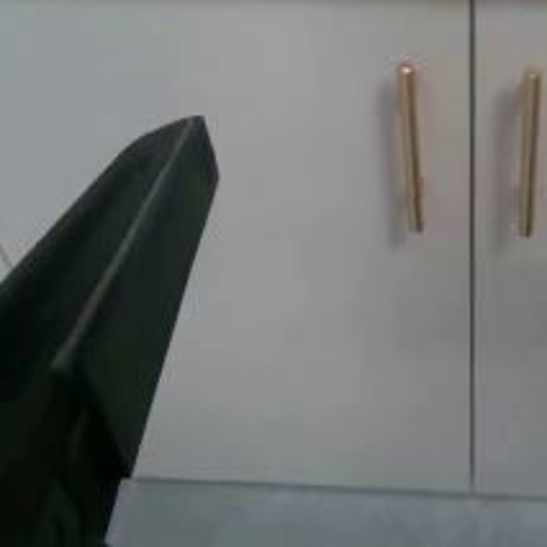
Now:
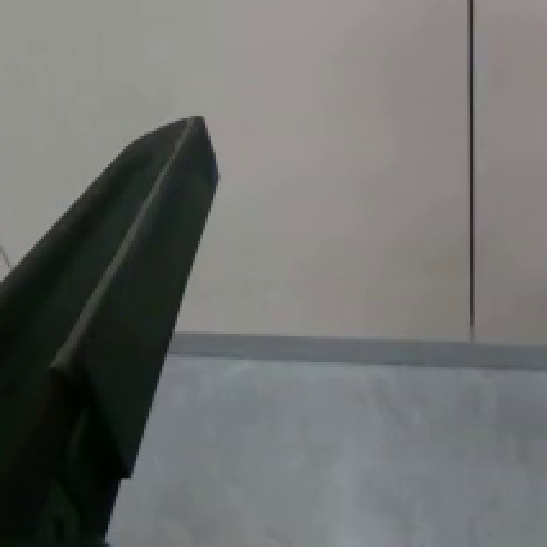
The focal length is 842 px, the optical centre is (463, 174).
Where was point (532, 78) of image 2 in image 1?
[517, 333]
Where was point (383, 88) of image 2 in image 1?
[404, 337]
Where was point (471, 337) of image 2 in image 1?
[470, 485]
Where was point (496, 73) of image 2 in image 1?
[490, 330]
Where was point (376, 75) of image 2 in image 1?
[399, 330]
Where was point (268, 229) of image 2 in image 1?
[310, 417]
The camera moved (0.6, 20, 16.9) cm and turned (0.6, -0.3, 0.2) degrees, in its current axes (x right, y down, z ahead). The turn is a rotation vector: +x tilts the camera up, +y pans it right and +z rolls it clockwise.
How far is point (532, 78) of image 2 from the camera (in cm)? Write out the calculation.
Match in image 1: (517, 333)
Lens distortion: small
Without the rotation = (517, 333) rotated by (-0.6, 0.3, -0.2) degrees = (522, 342)
Shift in y = 342 - 78 = 264 px
Pixels from centre = 342 - 174 = 168 px
Depth = (focal length × move down - pixels from centre × move ahead) / shift = (842 × 20 - 168 × 16.9) / 264 = (16840 - 2839.2) / 264 = 14000.8 / 264 = 53.0 cm
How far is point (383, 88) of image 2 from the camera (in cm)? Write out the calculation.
Match in image 1: (404, 337)
Lens distortion: small
Without the rotation = (404, 337) rotated by (-0.6, 0.3, -0.2) degrees = (409, 346)
Shift in y = 346 - 88 = 258 px
Pixels from centre = 346 - 174 = 172 px
Depth = (focal length × move down - pixels from centre × move ahead) / shift = (842 × 20 - 172 × 16.9) / 258 = (16840 - 2906.8) / 258 = 13933.2 / 258 = 54.0 cm
